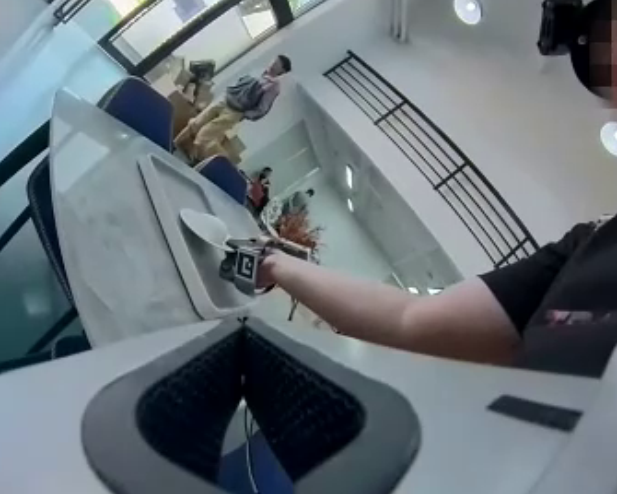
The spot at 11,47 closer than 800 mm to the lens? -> No
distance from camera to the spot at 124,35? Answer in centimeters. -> 244.0 cm
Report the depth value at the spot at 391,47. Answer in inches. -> 181.7 in
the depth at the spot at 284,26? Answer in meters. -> 3.738 m
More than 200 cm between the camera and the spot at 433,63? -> Yes
